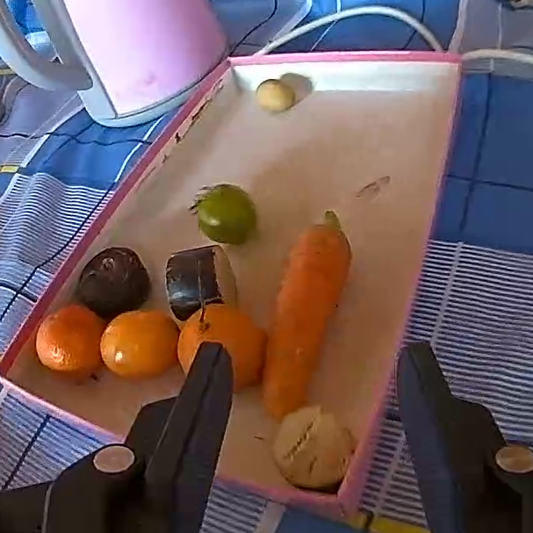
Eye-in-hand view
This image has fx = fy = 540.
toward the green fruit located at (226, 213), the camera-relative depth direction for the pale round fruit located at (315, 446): farther
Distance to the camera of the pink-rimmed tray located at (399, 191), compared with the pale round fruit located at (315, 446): farther.
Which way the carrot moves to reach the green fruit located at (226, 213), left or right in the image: left.
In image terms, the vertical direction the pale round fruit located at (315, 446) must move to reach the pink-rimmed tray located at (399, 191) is up.
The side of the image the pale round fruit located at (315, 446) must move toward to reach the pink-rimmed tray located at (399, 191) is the right.
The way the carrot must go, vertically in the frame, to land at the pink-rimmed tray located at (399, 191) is up.
